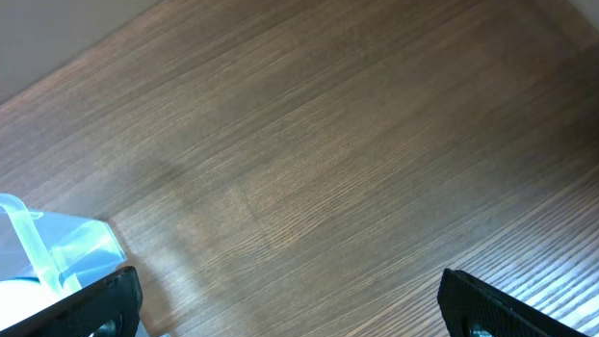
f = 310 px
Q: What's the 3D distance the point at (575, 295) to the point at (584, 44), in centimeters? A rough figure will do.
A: Around 31 centimeters.
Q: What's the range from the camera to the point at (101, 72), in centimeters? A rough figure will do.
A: I'd say 44 centimeters.
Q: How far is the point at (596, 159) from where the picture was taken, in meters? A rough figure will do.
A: The point at (596, 159) sits about 0.37 meters away.
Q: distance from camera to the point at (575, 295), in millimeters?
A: It's about 344 millimeters away.
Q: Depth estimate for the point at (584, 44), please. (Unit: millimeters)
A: The camera is 394 millimeters from the point at (584, 44).
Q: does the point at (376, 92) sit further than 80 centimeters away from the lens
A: No
